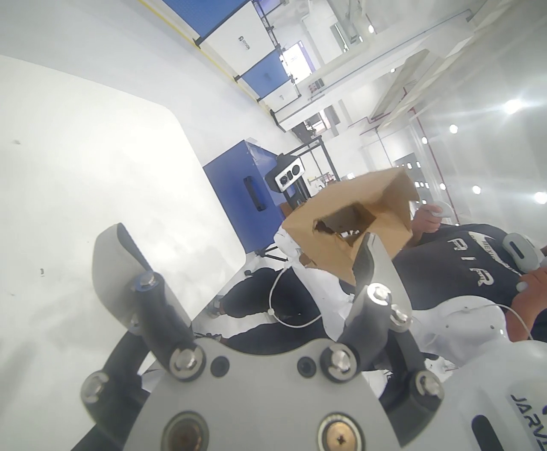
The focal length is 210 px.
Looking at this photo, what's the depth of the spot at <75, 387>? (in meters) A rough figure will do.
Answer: 0.24 m
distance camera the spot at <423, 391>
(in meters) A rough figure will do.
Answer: 0.06 m
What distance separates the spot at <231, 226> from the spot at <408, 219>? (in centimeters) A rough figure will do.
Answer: 61 cm
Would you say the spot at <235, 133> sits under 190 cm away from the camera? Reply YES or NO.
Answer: NO
